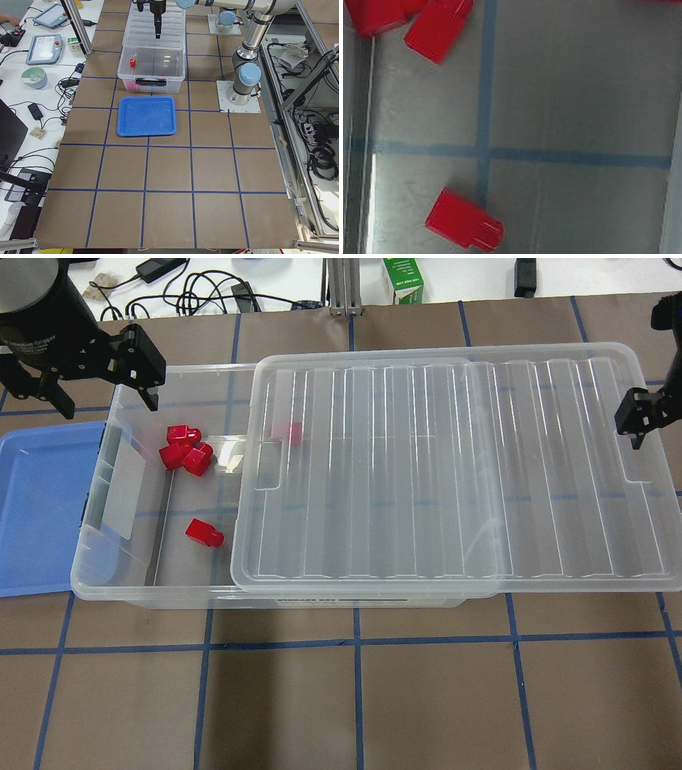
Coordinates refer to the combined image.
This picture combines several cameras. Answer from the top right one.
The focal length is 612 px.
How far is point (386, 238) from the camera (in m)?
0.498
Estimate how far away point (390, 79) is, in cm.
48.4
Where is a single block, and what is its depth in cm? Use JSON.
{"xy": [464, 222], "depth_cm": 45.8}
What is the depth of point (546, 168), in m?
0.488
